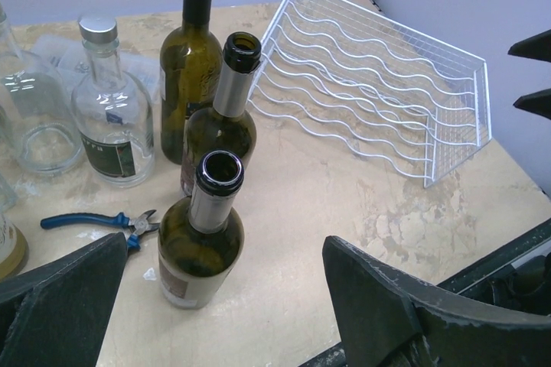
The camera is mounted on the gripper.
- Could you estimate how far the pliers located at (138, 225) is from the fingertips of the gripper in cm?
- 32.8 cm
- Which of the wine bottle located at (219, 126) and the dark-capped bottle located at (201, 227) is closer to the fingertips?
- the dark-capped bottle
